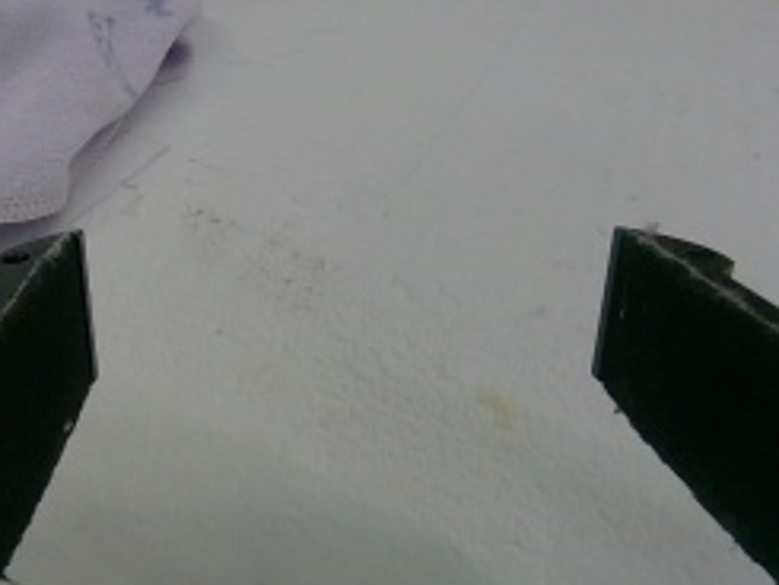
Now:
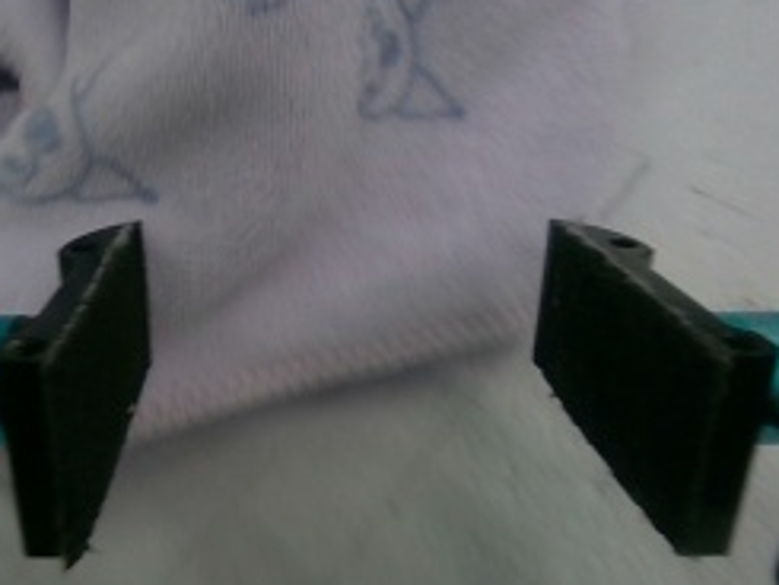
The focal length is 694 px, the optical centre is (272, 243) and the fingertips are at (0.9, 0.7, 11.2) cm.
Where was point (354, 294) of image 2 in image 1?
out of view
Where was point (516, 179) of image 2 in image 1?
[21, 128]
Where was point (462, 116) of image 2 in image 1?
out of view
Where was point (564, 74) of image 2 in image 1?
[51, 72]
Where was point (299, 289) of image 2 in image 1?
out of view
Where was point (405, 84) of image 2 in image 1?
out of view
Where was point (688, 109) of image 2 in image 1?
[205, 121]
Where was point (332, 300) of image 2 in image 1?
out of view
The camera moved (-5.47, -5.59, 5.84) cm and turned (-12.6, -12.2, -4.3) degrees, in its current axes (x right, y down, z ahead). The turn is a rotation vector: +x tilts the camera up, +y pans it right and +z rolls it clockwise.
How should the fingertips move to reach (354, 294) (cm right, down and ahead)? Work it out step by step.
In image 1: out of view, so can't triangulate
Depth by eye ~ 10.1 cm
Right of the camera = (x - centre x) * depth / focal length = (354 - 272) * 10.1 / 694 = 1.2 cm
Down from the camera = (y - centre y) * depth / focal length = (294 - 243) * 10.1 / 694 = 0.7 cm
Offset = (right, down, depth) - fingertips = (1.2, 0.7, 10.1) - (0.9, 0.7, 11.2) = (0.3, 0.0, -1.1) cm
Between the fingers? yes
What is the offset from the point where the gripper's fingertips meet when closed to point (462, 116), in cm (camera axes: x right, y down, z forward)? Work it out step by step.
In image 1: out of view, so can't triangulate
Depth by eye ~ 11.0 cm
Right of the camera = (x - centre x) * depth / focal length = (462 - 272) * 11.0 / 694 = 3.0 cm
Down from the camera = (y - centre y) * depth / focal length = (116 - 243) * 11.0 / 694 = -2.0 cm
Offset = (right, down, depth) - fingertips = (3.0, -2.0, 11.0) - (0.9, 0.7, 11.2) = (2.1, -2.7, -0.2) cm
Between the fingers? no
